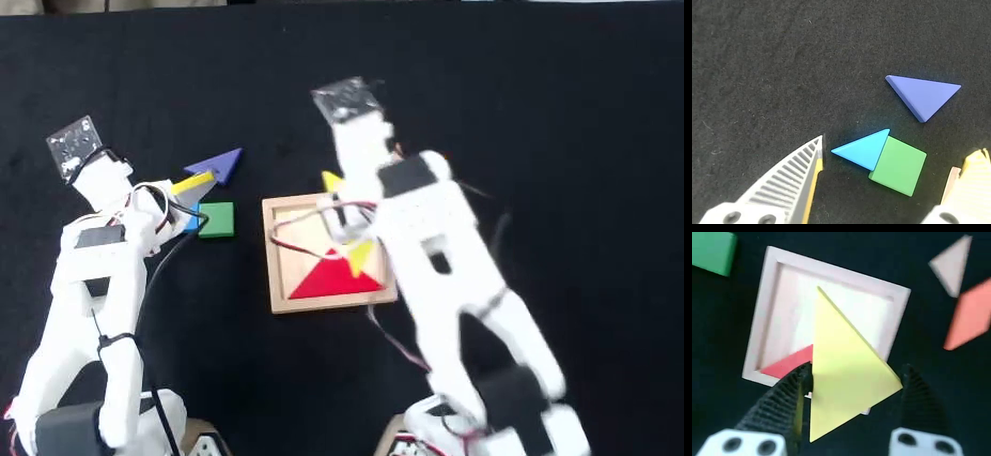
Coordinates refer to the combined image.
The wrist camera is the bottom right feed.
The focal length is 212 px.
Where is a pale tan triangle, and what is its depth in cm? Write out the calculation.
Location: (951, 262)
Opposite edges: (931, 260), (965, 267)
Apparent size = √((965 - 931)² + (267 - 260)²) = 35 px
Real size ≈ 3.1 cm
Distance from the camera = focal length × real size / apparent size = 212 × 3.1 / 35 = 18.8 cm
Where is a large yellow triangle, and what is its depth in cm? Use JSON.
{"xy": [841, 386], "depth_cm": 11.9}
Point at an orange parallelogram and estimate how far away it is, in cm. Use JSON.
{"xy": [970, 317], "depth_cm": 18.4}
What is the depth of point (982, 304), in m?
0.182
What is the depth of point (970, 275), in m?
0.185
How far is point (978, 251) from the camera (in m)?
0.182
